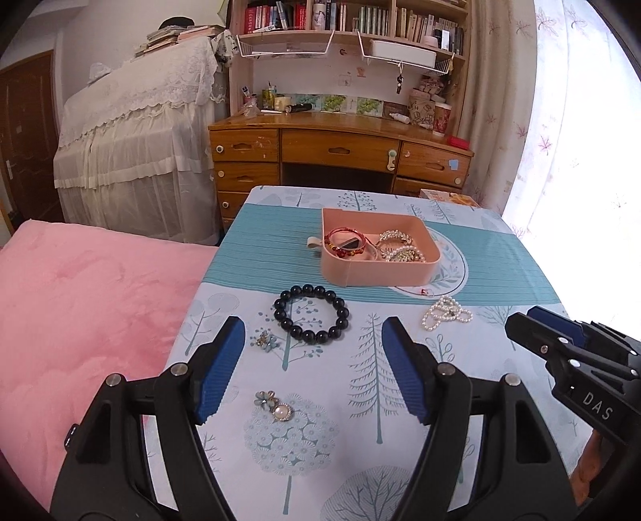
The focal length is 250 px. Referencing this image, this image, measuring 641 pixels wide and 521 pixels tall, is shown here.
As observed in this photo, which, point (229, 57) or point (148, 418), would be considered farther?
point (229, 57)

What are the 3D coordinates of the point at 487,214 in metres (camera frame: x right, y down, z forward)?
(0.540, -0.121, 0.625)

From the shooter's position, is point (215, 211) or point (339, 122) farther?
point (215, 211)

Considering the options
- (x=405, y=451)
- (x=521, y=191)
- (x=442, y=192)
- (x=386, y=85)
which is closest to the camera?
(x=405, y=451)

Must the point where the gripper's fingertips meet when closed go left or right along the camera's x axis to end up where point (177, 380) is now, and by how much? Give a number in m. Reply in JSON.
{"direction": "left", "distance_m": 0.045}

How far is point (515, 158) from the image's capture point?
722 mm

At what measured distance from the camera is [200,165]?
3.919 feet

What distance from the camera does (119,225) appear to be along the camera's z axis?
4.782 ft

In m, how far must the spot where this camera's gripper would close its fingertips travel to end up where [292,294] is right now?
0.235

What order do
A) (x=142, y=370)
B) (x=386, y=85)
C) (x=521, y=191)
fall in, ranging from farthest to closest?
(x=386, y=85) → (x=521, y=191) → (x=142, y=370)

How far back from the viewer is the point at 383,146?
1.046 meters

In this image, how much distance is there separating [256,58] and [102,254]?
4.789ft

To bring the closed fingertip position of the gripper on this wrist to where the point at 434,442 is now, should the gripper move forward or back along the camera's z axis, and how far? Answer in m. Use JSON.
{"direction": "back", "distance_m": 0.087}

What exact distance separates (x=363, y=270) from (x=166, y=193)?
137.2cm

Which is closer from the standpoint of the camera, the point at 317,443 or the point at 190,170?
the point at 317,443

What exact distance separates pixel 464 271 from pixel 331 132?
883 mm

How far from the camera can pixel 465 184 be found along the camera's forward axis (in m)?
1.094

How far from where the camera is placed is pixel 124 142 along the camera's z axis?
1.102 meters

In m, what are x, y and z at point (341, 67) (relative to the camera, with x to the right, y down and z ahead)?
(0.182, -1.231, 1.291)

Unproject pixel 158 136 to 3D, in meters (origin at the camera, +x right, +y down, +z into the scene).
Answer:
(-0.876, -0.661, 1.074)

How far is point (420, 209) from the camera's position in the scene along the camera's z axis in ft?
1.988

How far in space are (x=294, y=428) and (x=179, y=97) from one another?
154.8 cm

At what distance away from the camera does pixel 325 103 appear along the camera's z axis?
1.469 meters

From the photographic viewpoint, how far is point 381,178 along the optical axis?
117.4 cm

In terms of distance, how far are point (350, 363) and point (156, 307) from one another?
0.467 meters

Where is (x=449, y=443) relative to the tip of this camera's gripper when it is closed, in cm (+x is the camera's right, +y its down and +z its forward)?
(3.4, 1.3, -8.9)

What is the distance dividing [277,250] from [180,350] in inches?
9.71
